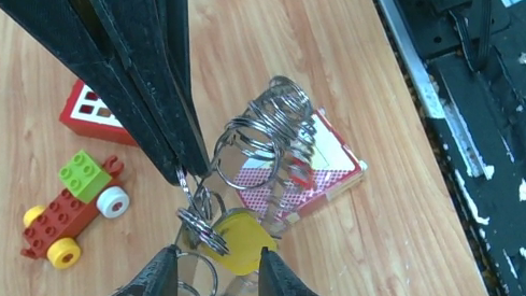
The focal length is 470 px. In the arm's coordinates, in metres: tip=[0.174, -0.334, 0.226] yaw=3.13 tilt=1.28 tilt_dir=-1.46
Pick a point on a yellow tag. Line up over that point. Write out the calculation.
Yellow tag: pixel (241, 229)
Where the gripper would land: (224, 263)
Error right in the image ~ 0.005 m
Error up in the image ~ 0.012 m
Image right, in the arm's axes = (cos(yaw), sin(yaw)) = (cos(3.13), sin(3.13)) = (-1.000, 0.012)
Image up, in the arm's axes = (-sin(yaw), cos(yaw)) = (-0.012, -1.000)
Move = error right * image right + error up * image up = 0.005 * (-1.000, 0.012) + 0.012 * (-0.012, -1.000) = (-0.005, -0.012) m
New position = tip + move = (0.174, -0.334) + (-0.005, -0.012) = (0.169, -0.346) m
Length of the move = sqrt((-0.005)**2 + (-0.012)**2) = 0.013 m
Lined up before the move (within 0.02 m)? 0.013 < 0.02, so yes
